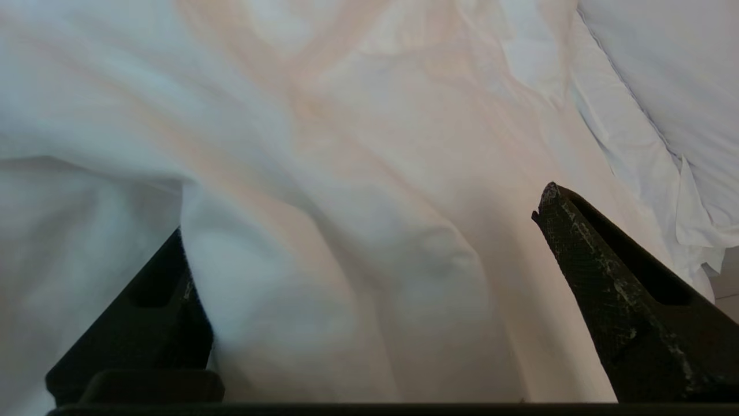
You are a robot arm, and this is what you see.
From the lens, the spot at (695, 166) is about twenty-eight inches away.
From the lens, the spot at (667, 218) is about twenty-seven inches away.
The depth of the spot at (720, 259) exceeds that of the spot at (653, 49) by nine inches.
